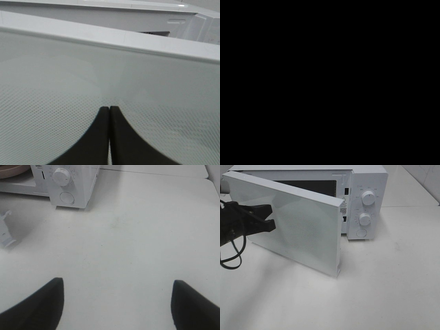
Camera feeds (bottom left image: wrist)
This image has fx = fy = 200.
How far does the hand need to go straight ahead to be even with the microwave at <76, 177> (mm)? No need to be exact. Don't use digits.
Three hundred eighty-three millimetres.

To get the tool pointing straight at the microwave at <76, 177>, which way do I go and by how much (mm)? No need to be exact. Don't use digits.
Ninety-two millimetres left; forty-six millimetres up.

